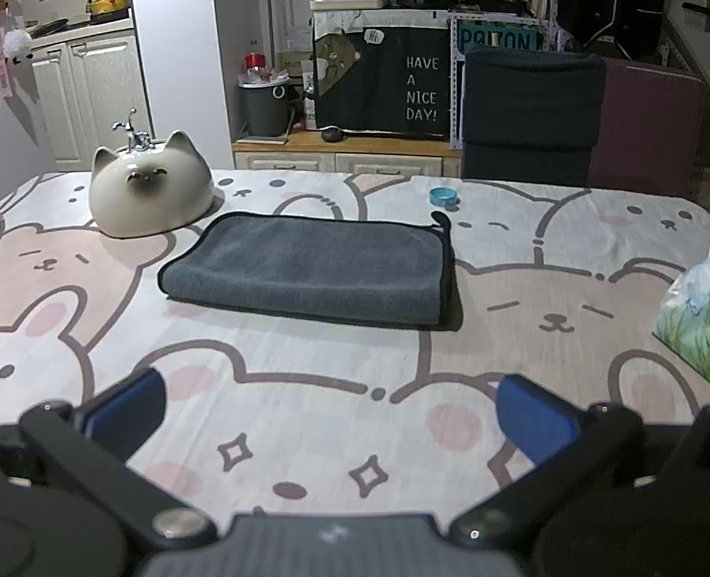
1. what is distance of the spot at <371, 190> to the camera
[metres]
roughly 0.724 metres
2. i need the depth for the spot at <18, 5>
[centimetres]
roughly 96.6 centimetres
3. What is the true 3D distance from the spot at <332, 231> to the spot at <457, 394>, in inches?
roughly 11.1 inches
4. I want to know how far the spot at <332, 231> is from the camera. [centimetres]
roughly 61.9 centimetres
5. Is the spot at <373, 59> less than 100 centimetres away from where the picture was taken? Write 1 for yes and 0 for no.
0
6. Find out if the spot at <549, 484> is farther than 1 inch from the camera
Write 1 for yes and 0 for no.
1
